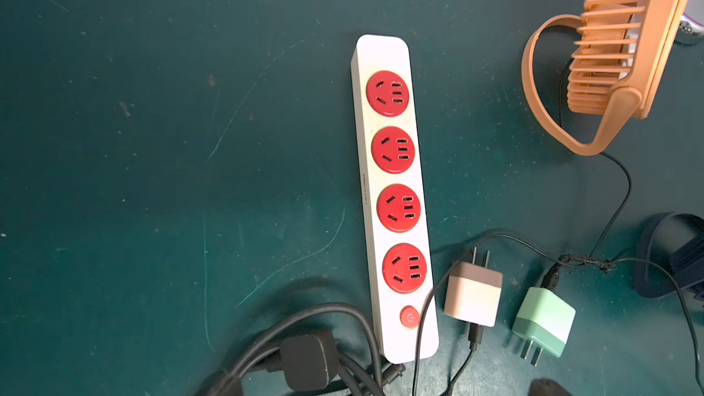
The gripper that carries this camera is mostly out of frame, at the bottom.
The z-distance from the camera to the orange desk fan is 23.7 centimeters.
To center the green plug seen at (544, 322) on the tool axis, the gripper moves 14.0 centimeters to the right and 10.5 centimeters down.
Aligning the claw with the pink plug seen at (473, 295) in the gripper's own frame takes 7.3 centimeters to the right and 7.6 centimeters down.
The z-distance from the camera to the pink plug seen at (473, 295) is 25.2 centimeters.
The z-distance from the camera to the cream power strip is 23.5 centimeters.
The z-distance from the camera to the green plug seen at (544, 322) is 26.7 centimeters.
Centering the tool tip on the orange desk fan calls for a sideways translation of 17.8 centimeters to the right.
